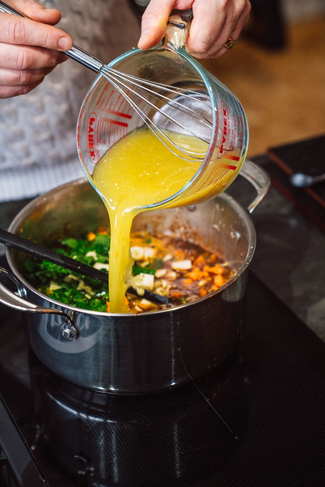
(1) i need the depth for the spot at pixel x=99, y=103
Answer in centimetres.
Solution: around 71.6 centimetres
(2) Looking at this photo, what's the depth of the glass measuring cup @ x=176, y=73 (centimetres)?
Solution: around 72.5 centimetres
(3) Check which of the spot at pixel x=292, y=250 and the spot at pixel x=282, y=371 is farther from the camera.
Solution: the spot at pixel x=292, y=250
(4) In terms of distance to the camera, which is greater: the spot at pixel x=148, y=223 or the pot handle @ x=256, y=181?
Solution: the spot at pixel x=148, y=223
(5) Measure how far the pot handle @ x=256, y=181 and the glass measuring cup @ x=176, y=73 are from each other. Answer in centimetres.
Solution: around 15.0 centimetres
